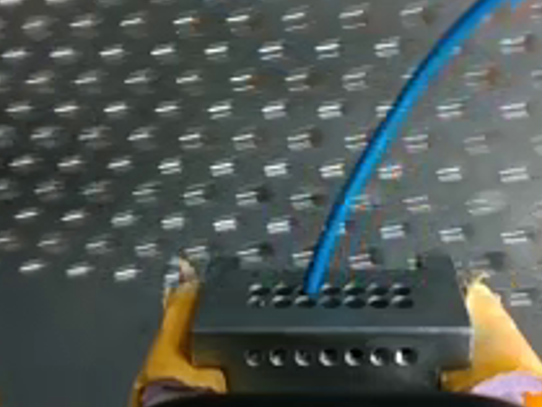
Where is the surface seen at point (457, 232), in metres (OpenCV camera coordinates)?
(0.061, 0.009, 0.250)

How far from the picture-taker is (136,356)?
11.49 inches

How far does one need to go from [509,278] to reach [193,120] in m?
0.120

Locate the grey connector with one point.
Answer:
[330, 312]

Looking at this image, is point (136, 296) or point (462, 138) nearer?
point (462, 138)

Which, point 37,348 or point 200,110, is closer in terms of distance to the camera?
point 200,110

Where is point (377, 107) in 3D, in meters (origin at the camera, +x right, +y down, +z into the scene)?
(0.035, -0.032, 0.254)

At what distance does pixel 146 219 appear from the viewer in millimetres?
285

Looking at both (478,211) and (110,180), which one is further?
(110,180)

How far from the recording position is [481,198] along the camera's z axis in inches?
9.72

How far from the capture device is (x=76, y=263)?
0.296m

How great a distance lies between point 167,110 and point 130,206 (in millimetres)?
38

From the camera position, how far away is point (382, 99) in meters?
0.253

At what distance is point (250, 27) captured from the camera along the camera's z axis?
266 mm

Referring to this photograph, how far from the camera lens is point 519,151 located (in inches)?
9.52

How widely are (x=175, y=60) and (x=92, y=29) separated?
0.034 meters

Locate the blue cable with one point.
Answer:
(439, 55)

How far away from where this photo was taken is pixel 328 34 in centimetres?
25.7
